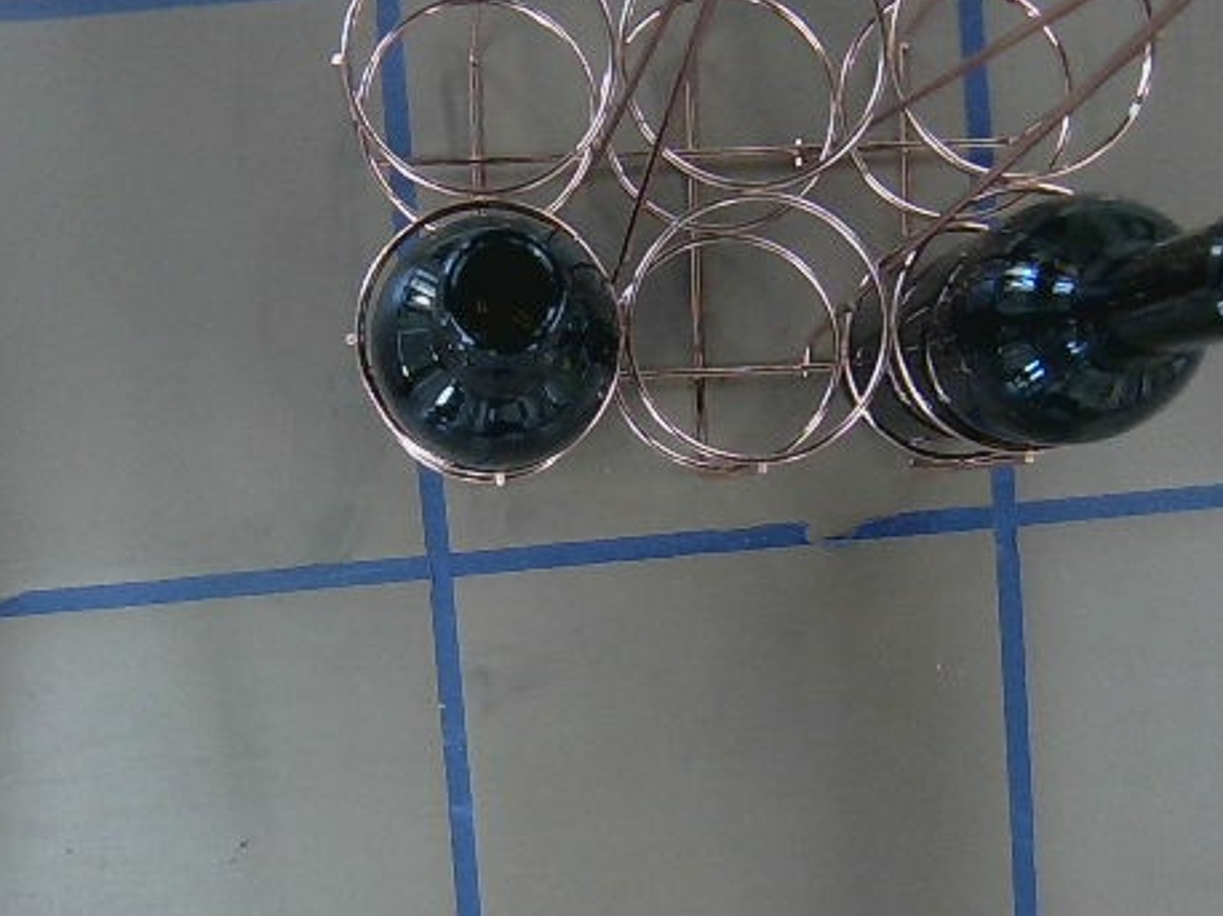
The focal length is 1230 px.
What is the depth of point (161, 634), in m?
0.515
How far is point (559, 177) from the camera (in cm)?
50.5
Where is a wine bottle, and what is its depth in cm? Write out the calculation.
Pixel: (1072, 316)
Edges: (1110, 198), (1110, 436)
Size in pixels = 436 − 198 = 238 px
Physical size ≈ 6.6 cm
Distance from the camera = focal length × physical size / size in pixels = 1230 × 6.6 / 238 = 34.1 cm
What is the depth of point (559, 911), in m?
0.527
